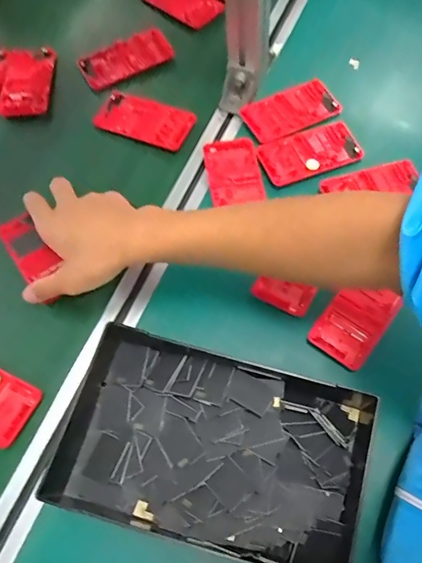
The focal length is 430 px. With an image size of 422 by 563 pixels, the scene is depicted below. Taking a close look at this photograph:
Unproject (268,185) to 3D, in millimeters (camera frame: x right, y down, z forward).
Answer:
(69, -110, 527)

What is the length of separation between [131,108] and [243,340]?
34.3 cm

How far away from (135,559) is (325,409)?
0.26m

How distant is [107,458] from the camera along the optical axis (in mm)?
381

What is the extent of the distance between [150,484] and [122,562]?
5.34 inches

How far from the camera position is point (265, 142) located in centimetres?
55.8

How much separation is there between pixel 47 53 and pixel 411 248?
22.84 inches

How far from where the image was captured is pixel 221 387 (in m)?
0.39

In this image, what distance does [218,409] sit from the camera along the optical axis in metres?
0.38

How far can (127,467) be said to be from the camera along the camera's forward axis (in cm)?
37.1

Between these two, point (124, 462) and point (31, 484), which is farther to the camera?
point (31, 484)

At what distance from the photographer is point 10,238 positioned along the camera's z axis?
1.696 ft

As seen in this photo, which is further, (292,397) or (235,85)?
(235,85)

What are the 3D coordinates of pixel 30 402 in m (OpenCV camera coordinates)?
(-0.175, 0.120, 0.425)

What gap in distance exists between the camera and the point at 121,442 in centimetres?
38.5

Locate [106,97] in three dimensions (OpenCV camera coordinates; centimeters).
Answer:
(-13.5, -23.8, 62.2)

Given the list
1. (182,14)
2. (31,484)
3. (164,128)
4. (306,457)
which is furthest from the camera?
(182,14)

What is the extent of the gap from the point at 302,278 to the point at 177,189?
279mm

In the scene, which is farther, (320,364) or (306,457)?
(320,364)

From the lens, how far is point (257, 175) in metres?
0.53

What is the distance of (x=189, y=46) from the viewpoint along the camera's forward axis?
65.1cm

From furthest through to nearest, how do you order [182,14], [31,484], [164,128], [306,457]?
1. [182,14]
2. [164,128]
3. [31,484]
4. [306,457]

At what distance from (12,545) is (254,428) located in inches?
9.90
